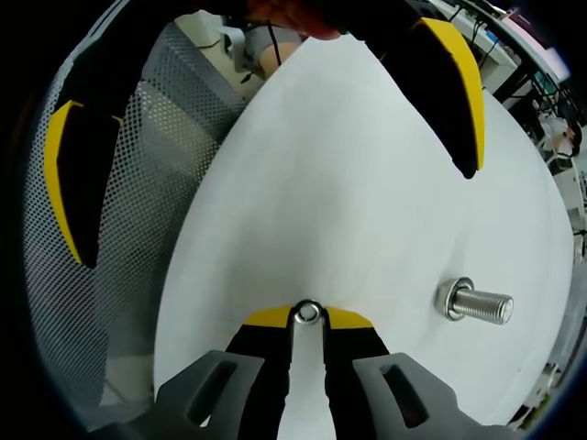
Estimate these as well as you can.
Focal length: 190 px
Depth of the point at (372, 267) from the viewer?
12.7 centimeters

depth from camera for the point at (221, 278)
12.9 centimeters

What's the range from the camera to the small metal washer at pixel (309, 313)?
12.3 centimeters

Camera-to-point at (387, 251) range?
12.9 centimeters

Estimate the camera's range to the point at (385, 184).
13.6 centimeters

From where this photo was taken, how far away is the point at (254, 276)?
12.9 centimeters

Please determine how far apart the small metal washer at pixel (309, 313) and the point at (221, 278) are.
6.7 centimeters

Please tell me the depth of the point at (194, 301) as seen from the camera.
12.7 centimeters

